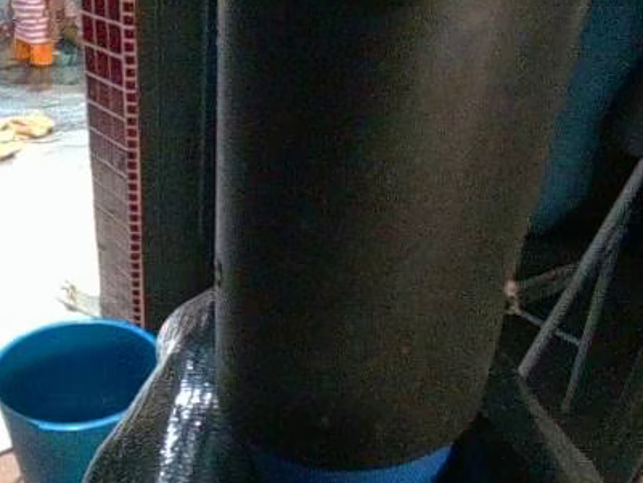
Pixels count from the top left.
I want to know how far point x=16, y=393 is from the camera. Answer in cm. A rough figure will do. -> Around 100 cm.
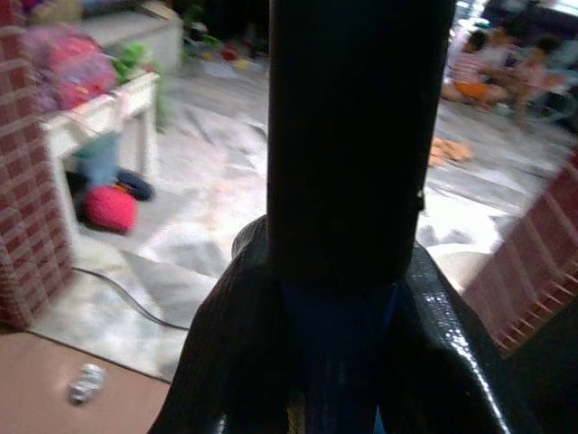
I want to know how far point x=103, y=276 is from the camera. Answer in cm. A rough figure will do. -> Around 100 cm.
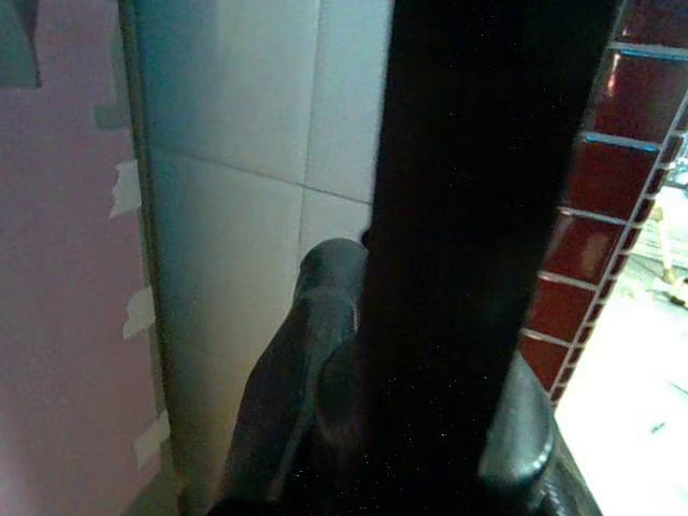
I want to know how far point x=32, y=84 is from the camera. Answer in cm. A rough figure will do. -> Around 25 cm.
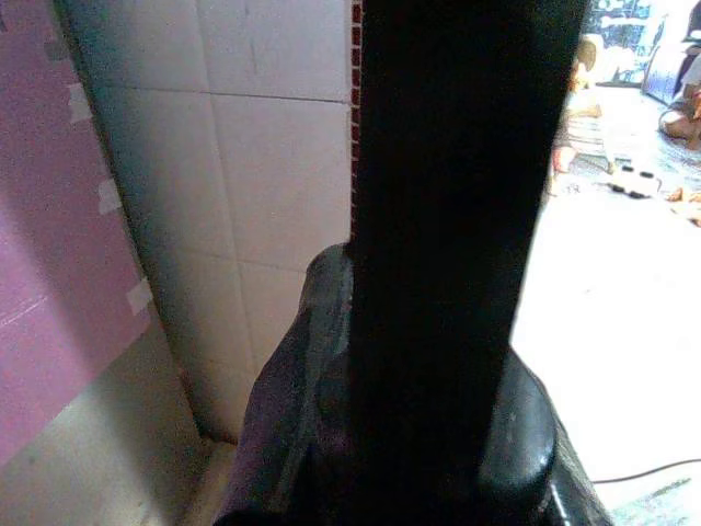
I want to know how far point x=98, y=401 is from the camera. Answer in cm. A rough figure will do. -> Around 54 cm.
